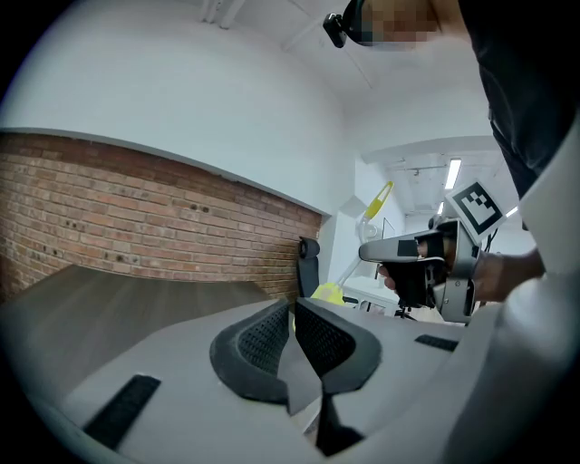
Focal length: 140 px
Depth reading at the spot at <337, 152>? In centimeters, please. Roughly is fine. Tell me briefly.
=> 133 cm.
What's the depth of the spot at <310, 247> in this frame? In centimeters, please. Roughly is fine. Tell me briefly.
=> 97 cm.
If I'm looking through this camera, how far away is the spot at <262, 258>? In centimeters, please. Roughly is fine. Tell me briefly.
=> The spot at <262, 258> sits about 99 cm away.
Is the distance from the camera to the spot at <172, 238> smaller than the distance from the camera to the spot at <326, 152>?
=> Yes.
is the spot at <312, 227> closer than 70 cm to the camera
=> No.
